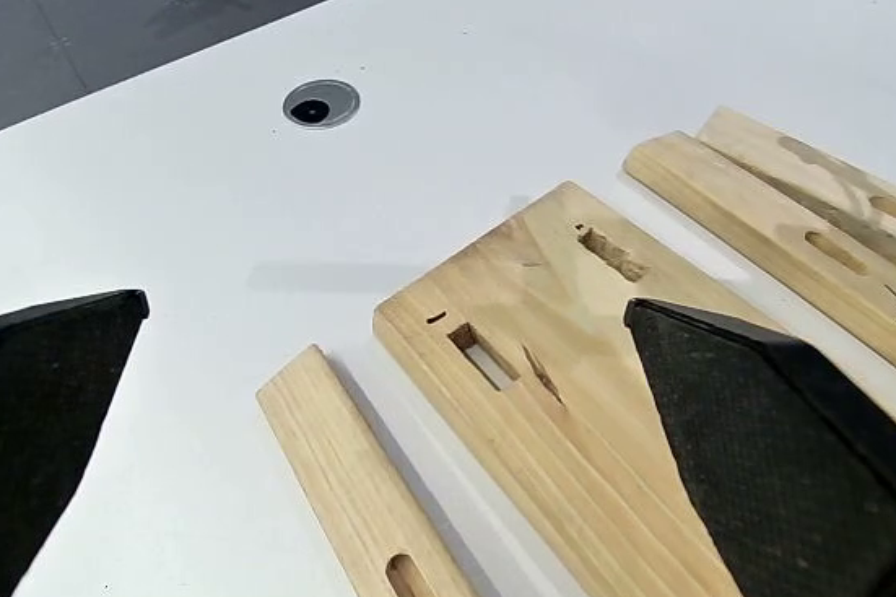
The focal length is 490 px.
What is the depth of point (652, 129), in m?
0.339
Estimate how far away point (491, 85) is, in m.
0.379
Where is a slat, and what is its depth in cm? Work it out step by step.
Location: (404, 573)
Endpoints: (326, 529), (403, 480)
Apparent size = √((403 - 326)² + (529 - 480)²) = 91 px
True size ≈ 3.4 cm
Distance from the camera = focal length × true size / apparent size = 490 × 3.4 / 91 = 18.3 cm
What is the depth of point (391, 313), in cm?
24.0
